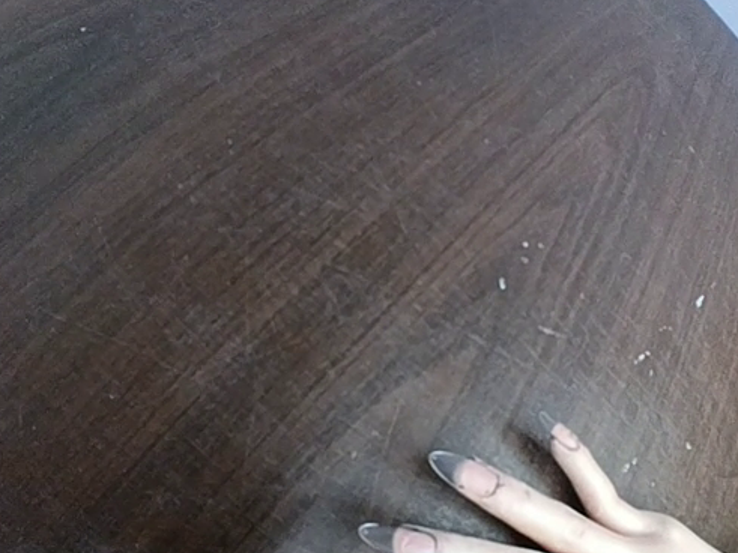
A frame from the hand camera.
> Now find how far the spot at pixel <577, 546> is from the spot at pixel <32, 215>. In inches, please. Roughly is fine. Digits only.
8
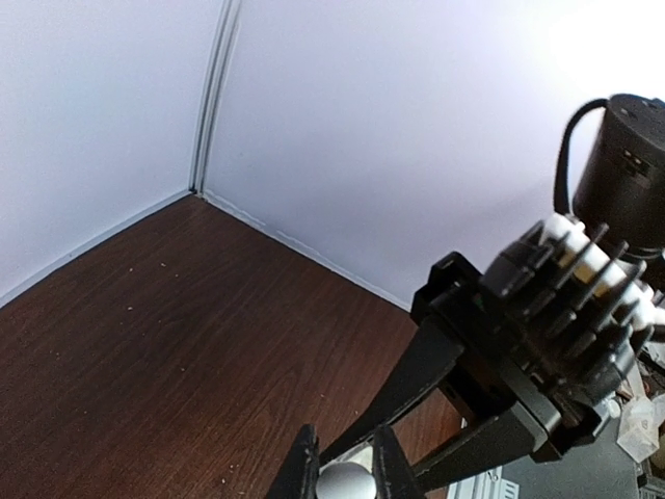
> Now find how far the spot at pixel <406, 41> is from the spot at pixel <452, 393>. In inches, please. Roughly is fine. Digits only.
22
